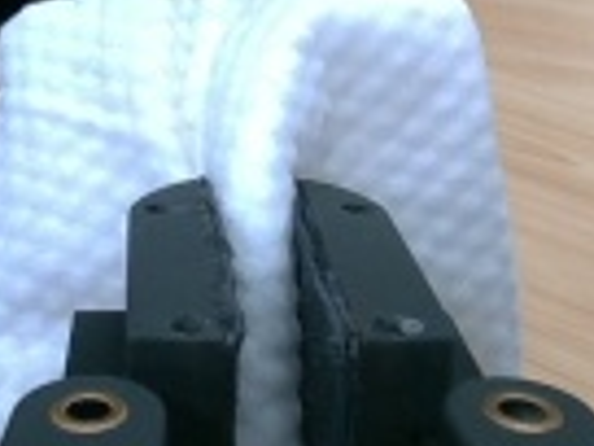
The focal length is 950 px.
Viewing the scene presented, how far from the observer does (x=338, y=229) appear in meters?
0.09

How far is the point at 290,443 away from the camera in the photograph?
0.09 meters

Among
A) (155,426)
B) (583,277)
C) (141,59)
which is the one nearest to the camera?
(155,426)

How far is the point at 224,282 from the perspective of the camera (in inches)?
3.26

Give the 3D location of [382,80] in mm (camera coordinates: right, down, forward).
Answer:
(9, -16, 112)

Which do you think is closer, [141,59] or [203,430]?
[203,430]

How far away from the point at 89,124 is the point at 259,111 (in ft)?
0.09

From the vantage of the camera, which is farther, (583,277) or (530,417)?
(583,277)

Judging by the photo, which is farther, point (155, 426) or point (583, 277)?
point (583, 277)

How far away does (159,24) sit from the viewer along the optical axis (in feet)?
0.41

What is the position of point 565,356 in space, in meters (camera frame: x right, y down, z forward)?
(0.086, 0.043, 0.326)

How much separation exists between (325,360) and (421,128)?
4.1 centimetres

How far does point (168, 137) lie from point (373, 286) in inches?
1.71

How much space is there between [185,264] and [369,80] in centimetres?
3.8

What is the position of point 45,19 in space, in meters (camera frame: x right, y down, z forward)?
(-0.036, -0.029, 0.130)

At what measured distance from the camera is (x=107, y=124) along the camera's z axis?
4.71 inches

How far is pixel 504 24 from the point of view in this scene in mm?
497

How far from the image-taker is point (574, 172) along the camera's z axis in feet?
1.30

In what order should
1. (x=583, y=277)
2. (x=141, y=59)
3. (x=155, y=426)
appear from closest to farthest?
(x=155, y=426) < (x=141, y=59) < (x=583, y=277)

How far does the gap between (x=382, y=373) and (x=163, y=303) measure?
18 millimetres

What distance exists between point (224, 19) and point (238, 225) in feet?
0.11

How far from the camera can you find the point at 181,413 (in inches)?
2.97

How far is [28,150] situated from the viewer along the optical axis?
0.12 metres
